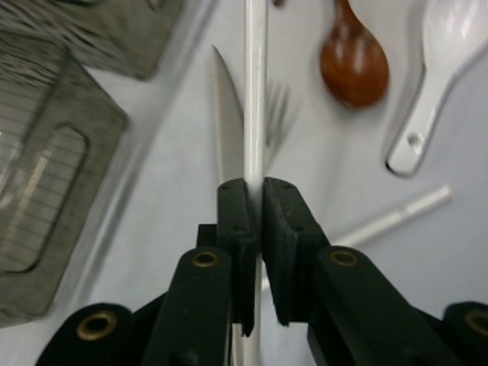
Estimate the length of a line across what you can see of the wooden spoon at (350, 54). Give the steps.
Actual size ≈ 4.0 cm
Edges: (322, 73), (374, 39)
Apparent size = sqrt((374 - 322)^2 + (73 - 39)^2) = 62 px
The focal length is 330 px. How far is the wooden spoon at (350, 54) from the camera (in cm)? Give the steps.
Depth = focal length * actual size / apparent size = 330 * 4.0 / 62 = 21.3 cm
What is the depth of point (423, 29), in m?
0.210
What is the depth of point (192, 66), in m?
0.242
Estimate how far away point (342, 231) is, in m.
0.196
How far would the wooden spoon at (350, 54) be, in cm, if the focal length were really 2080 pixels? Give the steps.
Depth = focal length * actual size / apparent size = 2080 * 4.0 / 62 = 134.2 cm
